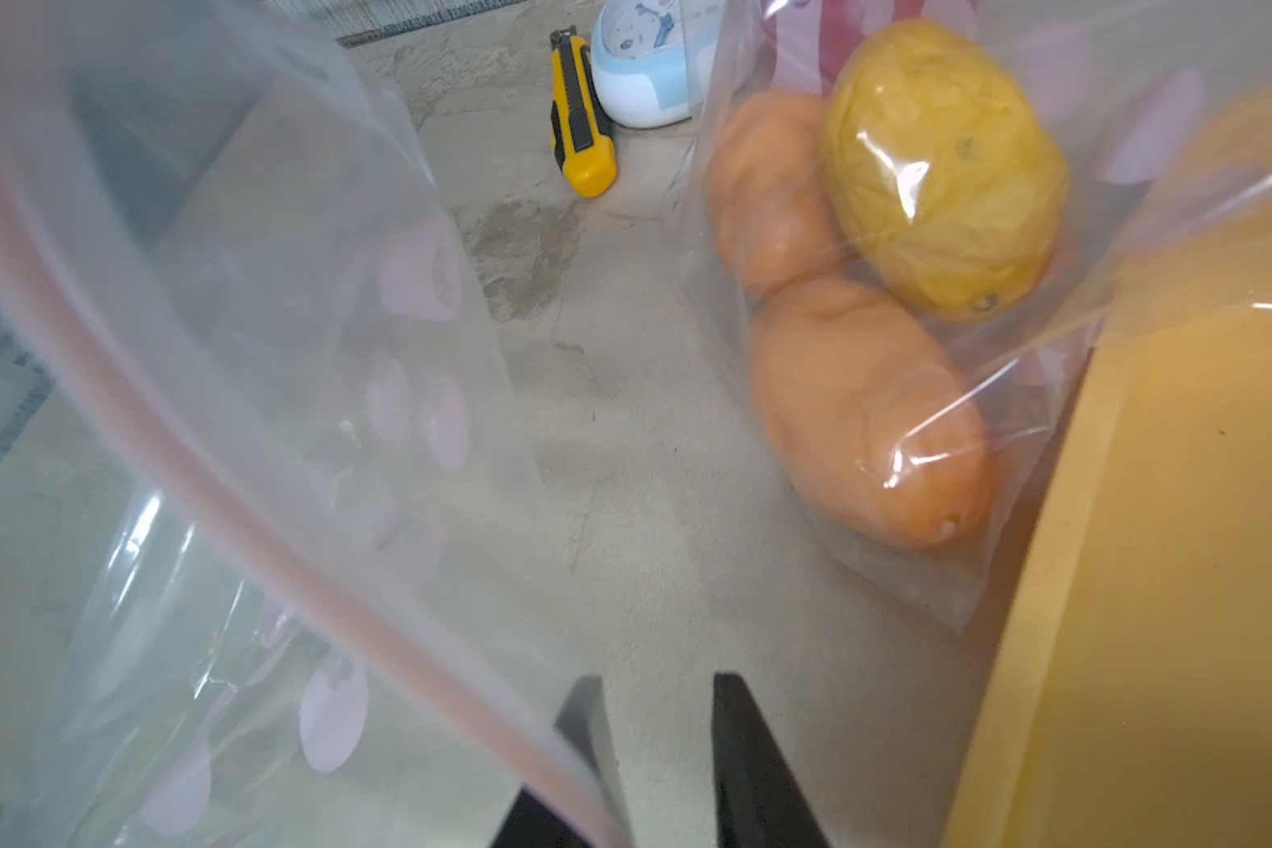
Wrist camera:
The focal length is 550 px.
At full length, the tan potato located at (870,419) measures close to 86 mm.
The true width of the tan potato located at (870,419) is 54 mm.
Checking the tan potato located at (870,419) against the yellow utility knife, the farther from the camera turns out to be the yellow utility knife.
